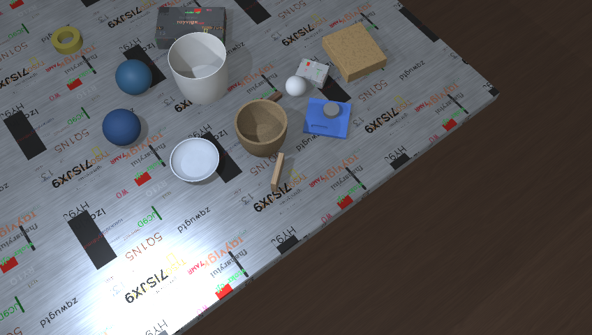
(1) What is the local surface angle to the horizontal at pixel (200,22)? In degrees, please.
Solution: 0
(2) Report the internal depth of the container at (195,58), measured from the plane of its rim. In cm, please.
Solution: 9
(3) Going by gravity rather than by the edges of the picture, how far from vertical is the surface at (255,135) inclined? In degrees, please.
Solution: 90
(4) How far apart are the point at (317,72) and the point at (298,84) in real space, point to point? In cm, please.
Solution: 6
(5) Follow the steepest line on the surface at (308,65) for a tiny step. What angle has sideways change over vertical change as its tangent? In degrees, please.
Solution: 90
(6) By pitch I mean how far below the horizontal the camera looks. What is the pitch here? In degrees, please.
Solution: 64
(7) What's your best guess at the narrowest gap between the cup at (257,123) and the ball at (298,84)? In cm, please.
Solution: 6
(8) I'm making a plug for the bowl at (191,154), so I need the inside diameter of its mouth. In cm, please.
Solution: 8
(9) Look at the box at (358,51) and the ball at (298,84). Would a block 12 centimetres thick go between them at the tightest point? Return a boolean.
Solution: False
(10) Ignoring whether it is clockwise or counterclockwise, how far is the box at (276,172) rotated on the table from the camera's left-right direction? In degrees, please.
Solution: 77
